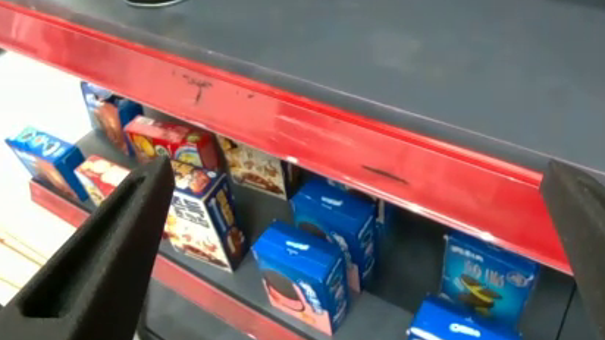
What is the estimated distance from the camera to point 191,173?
24.25 inches

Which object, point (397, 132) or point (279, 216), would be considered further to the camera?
point (279, 216)

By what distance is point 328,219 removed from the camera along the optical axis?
570 mm

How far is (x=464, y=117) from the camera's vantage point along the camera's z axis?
238mm

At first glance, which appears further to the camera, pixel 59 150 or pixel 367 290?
pixel 59 150

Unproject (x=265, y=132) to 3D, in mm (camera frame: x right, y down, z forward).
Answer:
(-22, -22, 296)

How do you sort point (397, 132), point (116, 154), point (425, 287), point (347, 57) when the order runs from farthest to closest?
1. point (116, 154)
2. point (425, 287)
3. point (347, 57)
4. point (397, 132)

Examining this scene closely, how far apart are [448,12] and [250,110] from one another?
14.2 centimetres

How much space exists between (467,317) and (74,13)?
1.415 feet

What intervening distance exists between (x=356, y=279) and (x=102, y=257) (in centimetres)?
54.4

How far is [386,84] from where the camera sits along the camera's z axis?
0.265 metres

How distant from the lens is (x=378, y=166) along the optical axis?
25.8cm

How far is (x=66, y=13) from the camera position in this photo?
378 millimetres

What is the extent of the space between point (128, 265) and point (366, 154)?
180 mm

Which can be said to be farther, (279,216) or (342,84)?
(279,216)

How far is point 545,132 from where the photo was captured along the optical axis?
0.225 meters

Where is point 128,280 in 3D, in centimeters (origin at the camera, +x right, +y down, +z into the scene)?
(-3.4, 2.2, 9.5)

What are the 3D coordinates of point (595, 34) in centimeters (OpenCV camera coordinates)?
(16.9, -7.9, 27.1)

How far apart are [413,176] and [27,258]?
1334 mm

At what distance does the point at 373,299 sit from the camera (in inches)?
24.81

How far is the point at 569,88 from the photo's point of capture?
24.3 centimetres

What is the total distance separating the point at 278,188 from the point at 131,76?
16.57 inches

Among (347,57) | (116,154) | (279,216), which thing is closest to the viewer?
(347,57)
